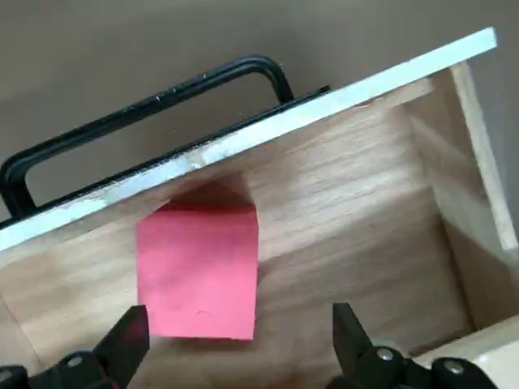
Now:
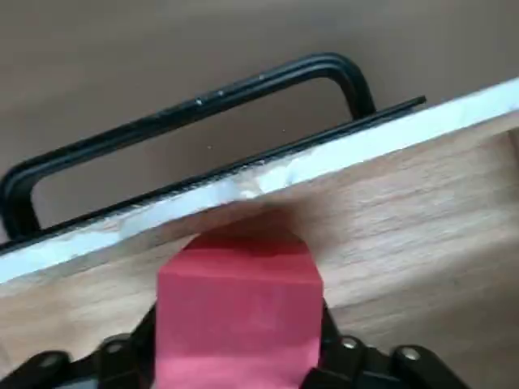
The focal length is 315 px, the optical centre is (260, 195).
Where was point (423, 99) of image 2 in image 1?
[327, 87]
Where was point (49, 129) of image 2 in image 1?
[22, 121]
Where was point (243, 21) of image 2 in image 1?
[196, 14]
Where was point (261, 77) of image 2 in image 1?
[204, 76]
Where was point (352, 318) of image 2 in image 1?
[295, 262]
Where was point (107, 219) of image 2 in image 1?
[94, 191]
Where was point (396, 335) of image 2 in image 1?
[330, 272]
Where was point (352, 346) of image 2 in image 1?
on the gripper
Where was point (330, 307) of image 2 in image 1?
[278, 255]
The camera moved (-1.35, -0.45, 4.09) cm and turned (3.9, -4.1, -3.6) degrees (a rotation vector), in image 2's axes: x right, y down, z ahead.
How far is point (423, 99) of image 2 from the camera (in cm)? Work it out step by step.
Same point in image 1: (327, 87)
Lens distortion: small
Corrected for the turn = (327, 87) rotated by (-3.9, 4.1, 3.6) degrees = (355, 114)
Shift in x = 355 − 423 = -68 px
Pixels from centre = 355 − 260 = 95 px
Depth = (focal length × move right − pixels from centre × move ahead) ÷ shift = (315 × (-1.35) − 95 × 4.09) ÷ (-68) = (-425.25 − 388.55) ÷ (-68) = -813.8 ÷ (-68) = 12.0 cm
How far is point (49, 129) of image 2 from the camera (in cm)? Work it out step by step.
Same point in image 1: (22, 121)
Lens distortion: small
Corrected for the turn = (22, 121) rotated by (-3.9, 4.1, 3.6) degrees = (63, 133)
Shift in x = 63 − 49 = 14 px
Pixels from centre = 63 − 260 = -197 px
Depth = (focal length × move right − pixels from centre × move ahead) ÷ shift = (315 × (-1.35) − (-197) × 4.09) ÷ 14 = (-425.25 − (-805.73)) ÷ 14 = 380.48 ÷ 14 = 27.2 cm
